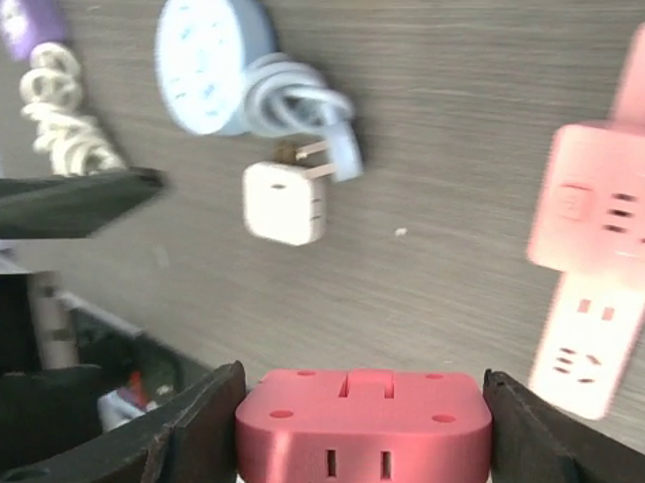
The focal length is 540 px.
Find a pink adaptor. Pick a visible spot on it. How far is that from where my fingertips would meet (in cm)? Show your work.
Where the fingertips would meet: pixel (367, 378), depth ~ 14.9 cm
Pink adaptor: pixel (318, 433), depth ~ 11.4 cm
Forward = object depth - fingertip depth = 11.4 - 14.9 = -3.5 cm
Right of the fingertips ~ -1.0 cm
Down from the fingertips ~ 0.8 cm
Distance = sqrt(forward**2 + right**2 + down**2) = sqrt((-3.5)**2 + (-1.0)**2 + 0.8**2) = 3.7 cm
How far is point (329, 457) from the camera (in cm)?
11.7
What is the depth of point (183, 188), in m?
0.478
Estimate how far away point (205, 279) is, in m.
0.500
